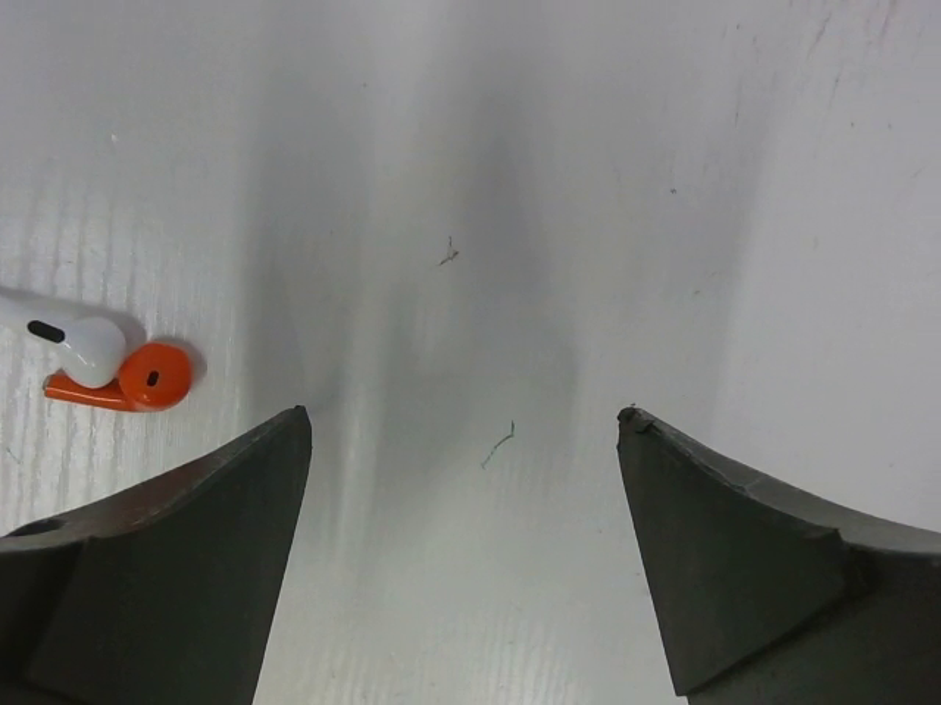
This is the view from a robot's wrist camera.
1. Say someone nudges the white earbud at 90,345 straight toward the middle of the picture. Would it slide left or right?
right
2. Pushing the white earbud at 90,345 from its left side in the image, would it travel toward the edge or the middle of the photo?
the middle
